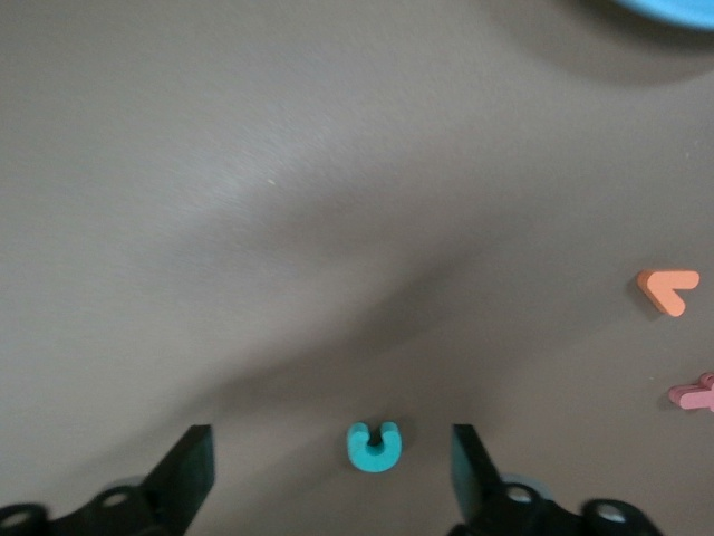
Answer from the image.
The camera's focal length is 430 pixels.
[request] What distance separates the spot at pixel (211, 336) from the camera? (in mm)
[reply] The z-distance from the camera to the spot at pixel (211, 336) is 194mm.
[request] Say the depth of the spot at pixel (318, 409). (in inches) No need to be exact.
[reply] The distance between the lens and the spot at pixel (318, 409) is 8in.
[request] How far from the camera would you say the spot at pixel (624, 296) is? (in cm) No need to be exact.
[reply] The camera sees the spot at pixel (624, 296) at a depth of 21cm.
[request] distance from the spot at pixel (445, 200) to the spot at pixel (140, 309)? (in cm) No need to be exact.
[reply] Measured point to point, the spot at pixel (445, 200) and the spot at pixel (140, 309) are 14cm apart.
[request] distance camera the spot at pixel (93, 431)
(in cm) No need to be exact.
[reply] The camera is separated from the spot at pixel (93, 431) by 20cm.
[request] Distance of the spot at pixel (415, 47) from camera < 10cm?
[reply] no
